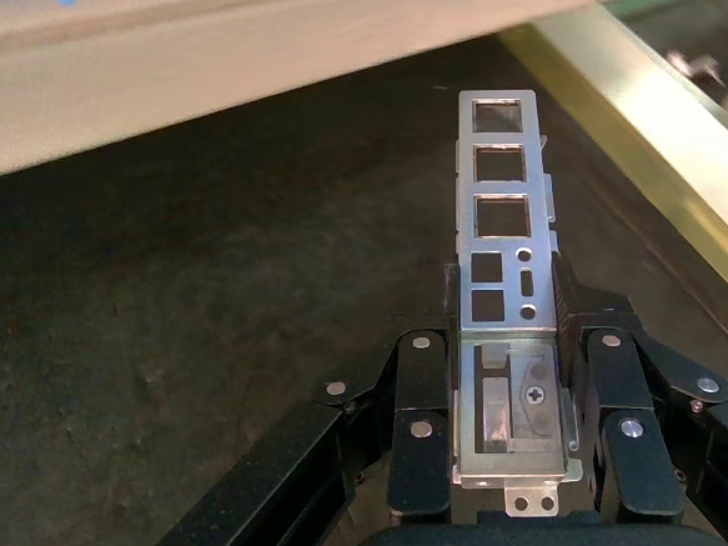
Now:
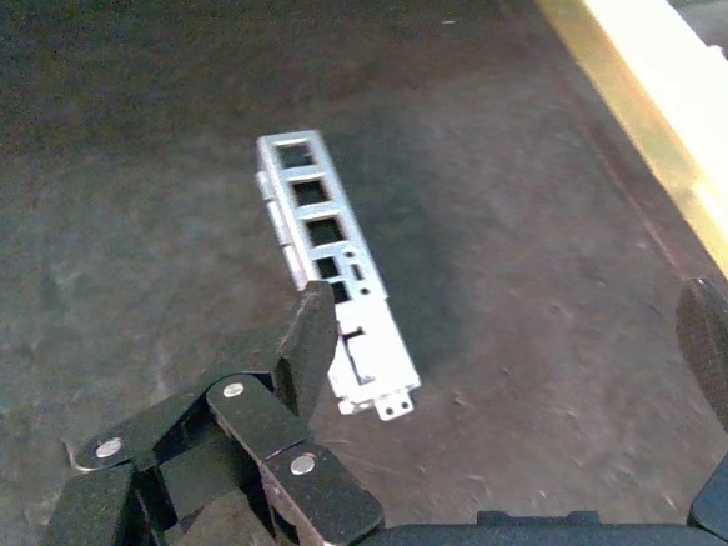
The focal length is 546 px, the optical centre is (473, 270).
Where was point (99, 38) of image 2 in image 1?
[142, 155]
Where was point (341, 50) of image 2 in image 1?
[352, 129]
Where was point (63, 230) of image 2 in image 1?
[144, 335]
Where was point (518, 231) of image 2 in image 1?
hidden
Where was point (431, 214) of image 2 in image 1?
hidden
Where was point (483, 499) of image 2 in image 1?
hidden
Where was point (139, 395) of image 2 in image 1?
hidden
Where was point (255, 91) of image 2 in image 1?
[284, 181]
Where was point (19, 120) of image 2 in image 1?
[89, 242]
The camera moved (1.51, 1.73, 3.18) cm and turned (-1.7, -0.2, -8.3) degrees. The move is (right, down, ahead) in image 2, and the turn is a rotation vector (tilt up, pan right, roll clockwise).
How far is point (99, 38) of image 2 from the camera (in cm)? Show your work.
Same point in image 1: (142, 155)
Lens distortion: small
Without the rotation = (142, 155) rotated by (1.7, 0.2, 8.3) degrees = (163, 91)
Shift in x = 163 - 99 = 64 px
Pixels from centre = 163 - 473 = -310 px
Depth = (focal length × move right - pixels from centre × move ahead) / shift = (546 × 1.51 - (-310) × 3.18) / 64 = (824.46 - (-985.8)) / 64 = 1810.26 / 64 = 28.3 cm
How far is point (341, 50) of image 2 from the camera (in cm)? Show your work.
Same point in image 1: (352, 129)
Lens distortion: small
Without the rotation = (352, 129) rotated by (1.7, 0.2, 8.3) degrees = (376, 96)
Shift in y = 96 - 50 = 46 px
Pixels from centre = 96 - 270 = -174 px
Depth = (focal length × move down - pixels from centre × move ahead) / shift = (546 × 1.73 - (-174) × 3.18) / 46 = (944.58 - (-553.32)) / 46 = 1497.9 / 46 = 32.6 cm
